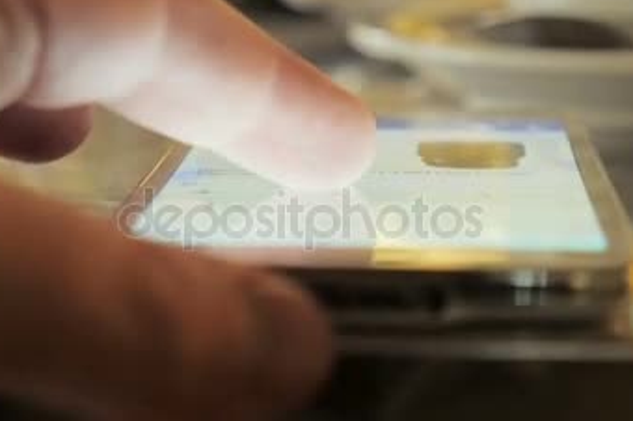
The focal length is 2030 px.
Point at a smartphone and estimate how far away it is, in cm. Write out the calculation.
Position in the image: (417, 224)
Opposite edges: (116, 213), (630, 231)
Apparent size = √((630 - 116)² + (231 - 213)²) = 514 px
Real size ≈ 8.7 cm
Depth = focal length × real size / apparent size = 2030 × 8.7 / 514 = 34.4 cm
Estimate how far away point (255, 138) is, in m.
0.36
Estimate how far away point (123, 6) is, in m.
0.33
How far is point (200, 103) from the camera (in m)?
0.35
